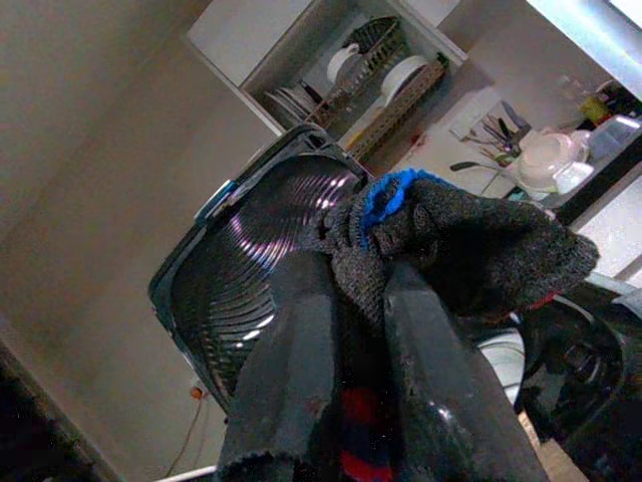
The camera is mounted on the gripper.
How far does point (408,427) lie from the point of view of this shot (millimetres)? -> 61 mm
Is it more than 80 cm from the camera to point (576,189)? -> yes
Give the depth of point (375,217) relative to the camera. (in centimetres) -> 9.8 cm
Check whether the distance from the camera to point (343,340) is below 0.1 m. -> yes
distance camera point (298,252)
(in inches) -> 3.7 in
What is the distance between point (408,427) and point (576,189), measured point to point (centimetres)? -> 109.4 cm
